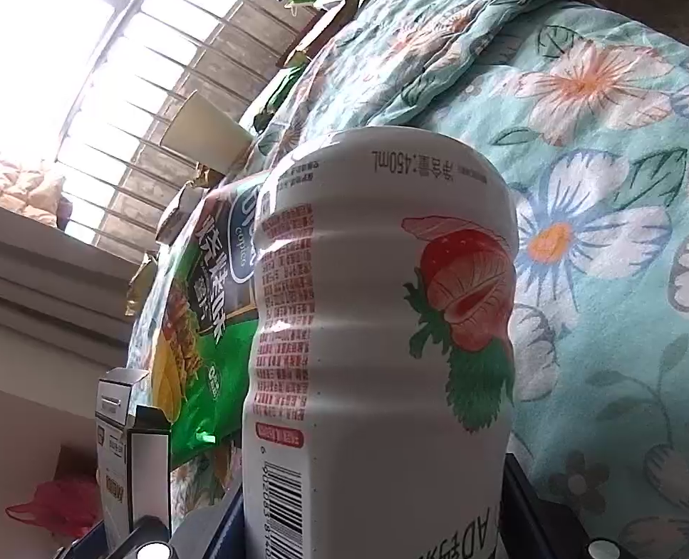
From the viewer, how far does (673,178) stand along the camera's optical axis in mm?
103

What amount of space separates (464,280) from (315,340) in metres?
0.03

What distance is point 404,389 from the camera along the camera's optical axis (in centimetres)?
7.3

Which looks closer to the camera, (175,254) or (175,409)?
(175,409)

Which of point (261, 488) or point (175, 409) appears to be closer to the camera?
point (261, 488)

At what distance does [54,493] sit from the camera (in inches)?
43.94

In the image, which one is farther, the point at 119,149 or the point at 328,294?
the point at 119,149

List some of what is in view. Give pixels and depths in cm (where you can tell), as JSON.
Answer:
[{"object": "white strawberry drink bottle", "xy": [380, 402], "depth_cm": 7.2}, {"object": "chip bag", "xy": [209, 317], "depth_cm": 25.4}, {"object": "cable box", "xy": [124, 445]}]

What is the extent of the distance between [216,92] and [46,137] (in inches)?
39.22

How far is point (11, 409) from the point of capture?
1057 mm

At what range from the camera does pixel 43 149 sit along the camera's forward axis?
6.282 feet

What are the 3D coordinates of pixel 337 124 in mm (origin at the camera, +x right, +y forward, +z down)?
(-6, 272, -101)

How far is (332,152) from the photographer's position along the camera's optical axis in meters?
0.09

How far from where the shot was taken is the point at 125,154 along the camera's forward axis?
2.14m

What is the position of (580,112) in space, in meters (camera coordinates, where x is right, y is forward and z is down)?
(0.087, 0.141, -0.068)

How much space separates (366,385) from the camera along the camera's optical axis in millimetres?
73

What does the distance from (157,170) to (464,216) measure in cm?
250.6

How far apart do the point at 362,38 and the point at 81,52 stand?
2.31 metres
